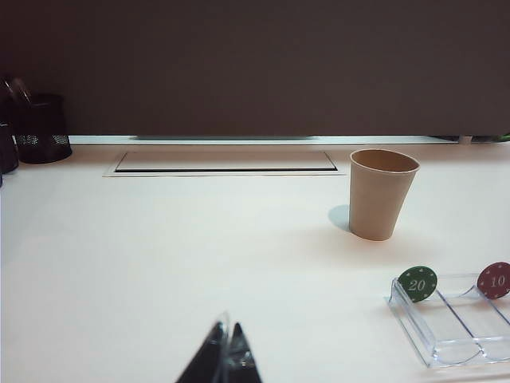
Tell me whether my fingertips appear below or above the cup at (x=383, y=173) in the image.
Below.
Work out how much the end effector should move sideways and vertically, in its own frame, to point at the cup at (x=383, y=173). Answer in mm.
Right 134 millimetres and down 87 millimetres.
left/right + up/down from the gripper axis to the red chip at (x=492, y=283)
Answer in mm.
Right 219 millimetres and down 155 millimetres.
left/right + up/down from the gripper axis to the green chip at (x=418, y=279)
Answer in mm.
Right 146 millimetres and down 144 millimetres.
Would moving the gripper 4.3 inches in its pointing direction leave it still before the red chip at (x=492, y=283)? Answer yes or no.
Yes.
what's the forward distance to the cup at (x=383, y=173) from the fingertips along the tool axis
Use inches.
Approx. 10.9 inches.
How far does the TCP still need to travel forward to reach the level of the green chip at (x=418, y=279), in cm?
Approx. 18.1 centimetres.
